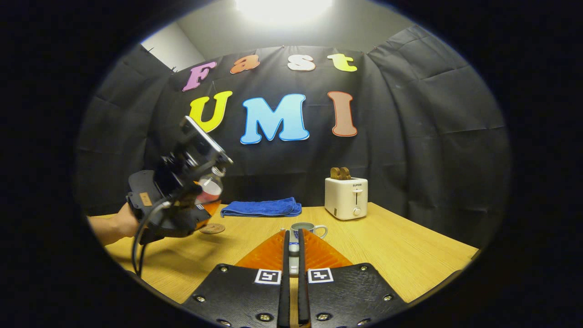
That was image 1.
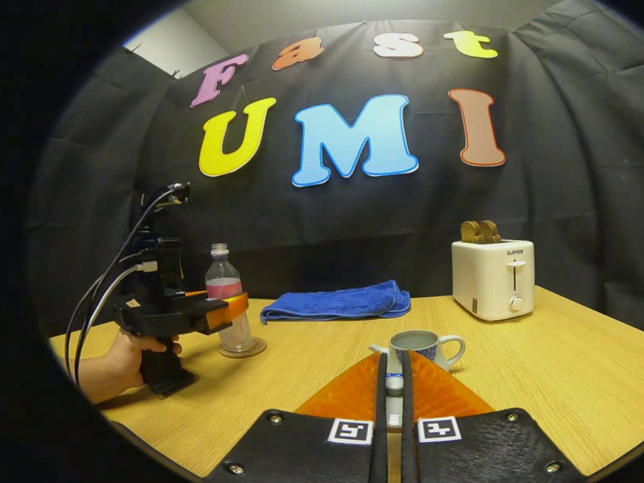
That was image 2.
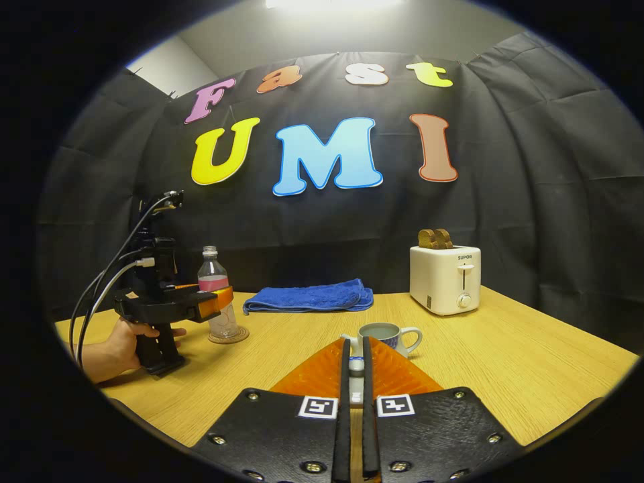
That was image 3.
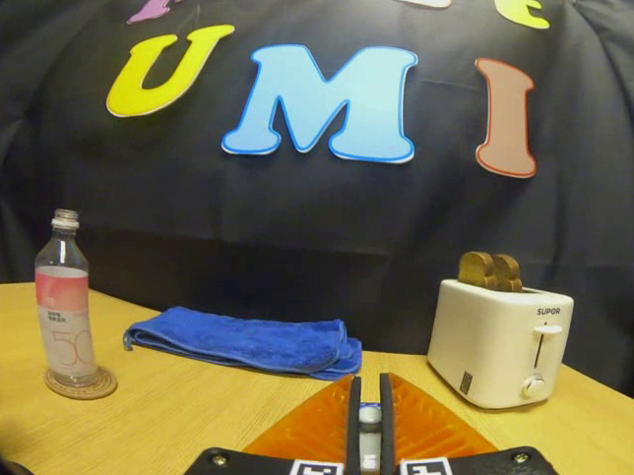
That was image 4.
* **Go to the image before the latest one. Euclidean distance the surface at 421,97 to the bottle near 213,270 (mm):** 939
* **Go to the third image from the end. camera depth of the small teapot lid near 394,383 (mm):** 94
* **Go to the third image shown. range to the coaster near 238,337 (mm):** 364
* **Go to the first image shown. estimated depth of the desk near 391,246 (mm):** 238
